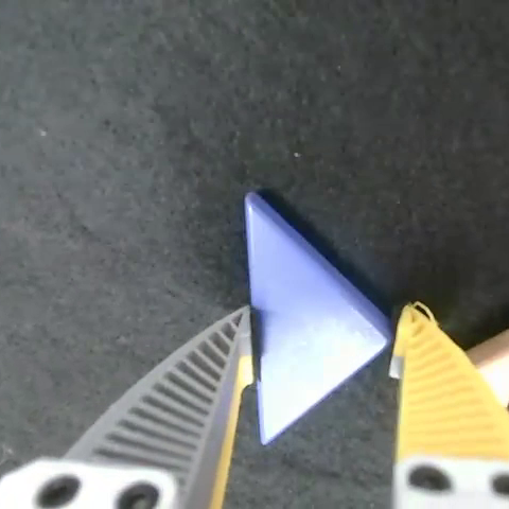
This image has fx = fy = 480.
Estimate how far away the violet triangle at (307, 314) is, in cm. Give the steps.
Real size ~ 2.7 cm
Opposite edges: (259, 318), (378, 309)
Apparent size = sqrt((378 - 259)**2 + (318 - 309)**2) = 119 px
Depth = focal length * real size / apparent size = 480 * 2.7 / 119 = 10.9 cm
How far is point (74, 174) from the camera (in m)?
0.10
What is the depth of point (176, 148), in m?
0.10
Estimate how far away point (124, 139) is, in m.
0.10
